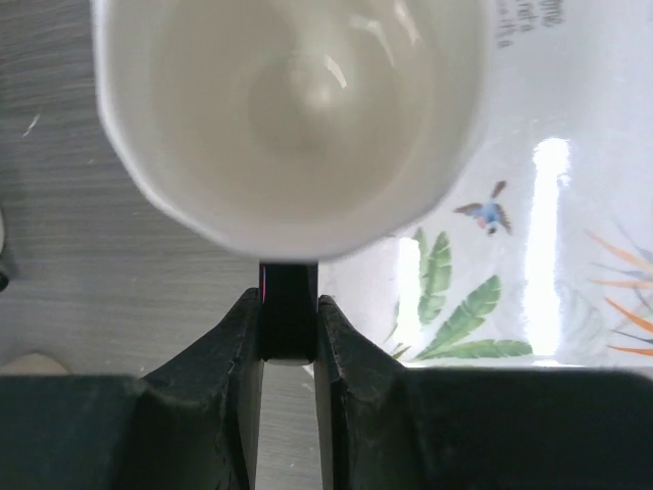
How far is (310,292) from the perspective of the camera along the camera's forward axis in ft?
0.41

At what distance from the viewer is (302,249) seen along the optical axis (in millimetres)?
110

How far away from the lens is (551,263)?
258mm

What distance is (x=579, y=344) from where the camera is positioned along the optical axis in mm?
264

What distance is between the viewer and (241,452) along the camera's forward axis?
9.7cm

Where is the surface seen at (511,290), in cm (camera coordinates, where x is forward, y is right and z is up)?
(26.6, 10.9, -2.7)

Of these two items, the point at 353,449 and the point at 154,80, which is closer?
the point at 353,449

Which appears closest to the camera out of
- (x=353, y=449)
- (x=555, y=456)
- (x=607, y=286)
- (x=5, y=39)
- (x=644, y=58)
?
(x=555, y=456)

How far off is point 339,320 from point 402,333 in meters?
0.18

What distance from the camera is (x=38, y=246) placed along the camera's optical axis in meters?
0.35

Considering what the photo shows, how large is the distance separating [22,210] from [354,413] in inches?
15.27

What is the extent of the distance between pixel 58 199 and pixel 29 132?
0.187 ft

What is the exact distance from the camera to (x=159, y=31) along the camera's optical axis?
0.11 metres

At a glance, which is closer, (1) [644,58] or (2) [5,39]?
(1) [644,58]

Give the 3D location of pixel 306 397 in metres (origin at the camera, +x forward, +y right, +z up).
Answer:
(0.322, -0.015, -0.112)

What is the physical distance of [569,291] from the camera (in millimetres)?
259

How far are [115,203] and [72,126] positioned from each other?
6.7 centimetres
